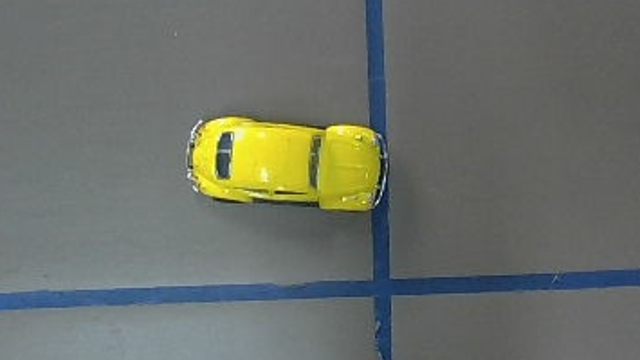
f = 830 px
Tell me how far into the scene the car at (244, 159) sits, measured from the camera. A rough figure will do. From the lens, the car at (244, 159) is about 45 centimetres away.
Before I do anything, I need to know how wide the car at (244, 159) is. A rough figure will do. A gripper closing on the car at (244, 159) needs an opening of about 4 centimetres.
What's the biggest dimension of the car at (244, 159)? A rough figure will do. End to end, the car at (244, 159) spans about 11 centimetres.
